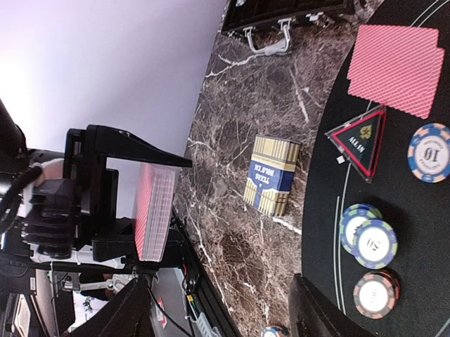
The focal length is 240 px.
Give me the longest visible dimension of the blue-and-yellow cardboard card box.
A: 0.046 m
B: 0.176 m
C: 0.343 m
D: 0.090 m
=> D
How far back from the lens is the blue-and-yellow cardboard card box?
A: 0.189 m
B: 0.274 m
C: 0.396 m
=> B
